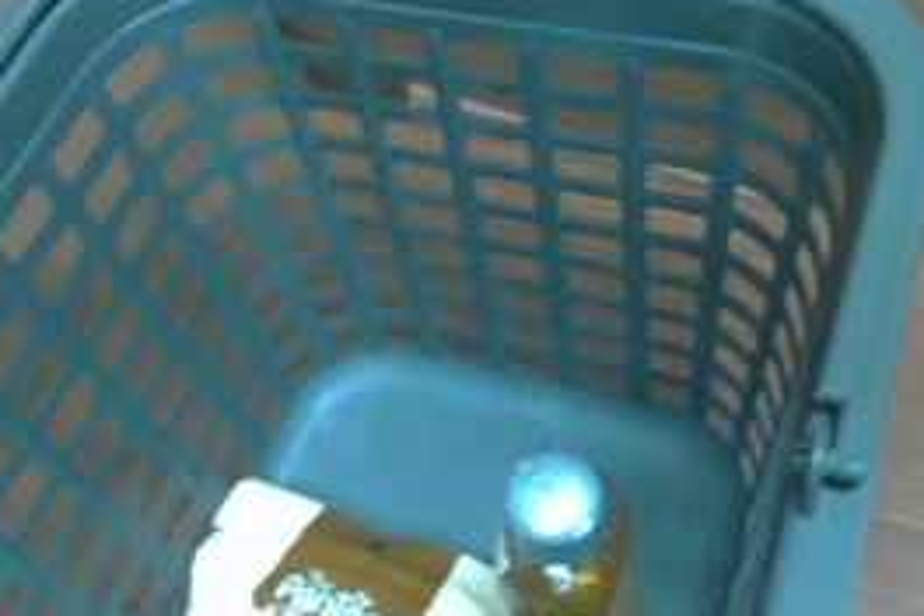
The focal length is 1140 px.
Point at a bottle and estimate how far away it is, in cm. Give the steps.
Location: (568, 586)
Edges: (510, 592), (631, 574)
Size in pixels = sqrt((631 - 510)^2 + (592 - 574)^2) = 122 px
Real size ≈ 4.1 cm
Depth = focal length * real size / size in pixels = 1140 * 4.1 / 122 = 38.3 cm
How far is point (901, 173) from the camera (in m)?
0.289
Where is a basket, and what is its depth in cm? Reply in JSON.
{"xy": [383, 194], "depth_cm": 47.8}
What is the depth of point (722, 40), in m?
0.355
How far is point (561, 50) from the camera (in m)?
0.381
